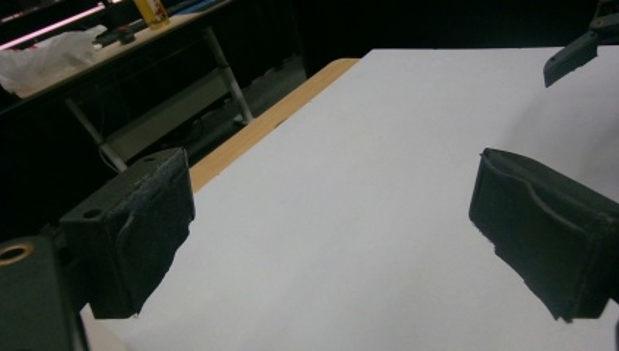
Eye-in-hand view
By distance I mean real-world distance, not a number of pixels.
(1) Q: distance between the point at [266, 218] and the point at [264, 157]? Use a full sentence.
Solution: The Euclidean distance from the point at [266, 218] to the point at [264, 157] measures 12.0 cm.
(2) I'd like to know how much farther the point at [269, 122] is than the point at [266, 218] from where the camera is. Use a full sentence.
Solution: Subtracting the depth of the point at [266, 218] from that of the point at [269, 122] gives 21.3 cm.
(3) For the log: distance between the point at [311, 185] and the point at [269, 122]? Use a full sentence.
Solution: Going straight from the point at [311, 185] to the point at [269, 122] covers 23.0 cm.
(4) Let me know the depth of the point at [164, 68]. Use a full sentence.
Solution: Seen from the camera, the point at [164, 68] lies at a depth of 171.6 cm.
